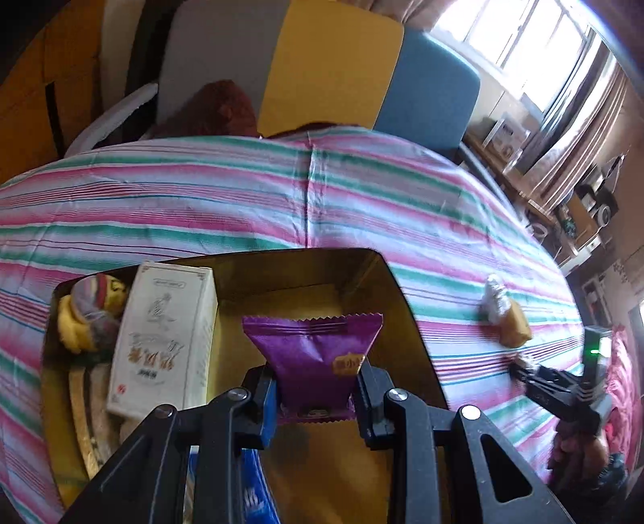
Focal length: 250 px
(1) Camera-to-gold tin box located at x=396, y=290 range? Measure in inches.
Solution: 7.1 inches.
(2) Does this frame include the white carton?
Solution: Yes.
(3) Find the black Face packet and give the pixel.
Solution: I'd need a view that shows the black Face packet, and this one doesn't.
